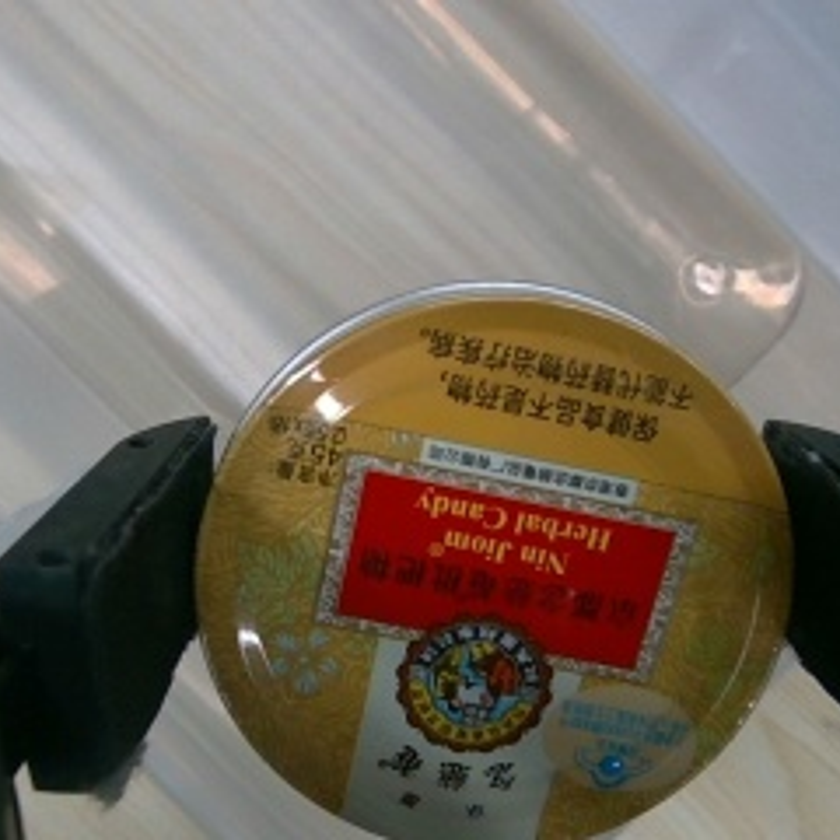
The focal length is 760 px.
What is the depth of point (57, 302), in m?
0.216
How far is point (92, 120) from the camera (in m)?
0.214
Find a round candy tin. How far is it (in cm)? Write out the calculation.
Position in the image: (495, 544)
Opposite edges: (201, 560), (789, 560)
Apparent size = 789 - 201 = 588 px
Real size ≈ 6.2 cm
Depth = focal length × real size / apparent size = 760 × 6.2 / 588 = 8.0 cm
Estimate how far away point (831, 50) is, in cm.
21.8
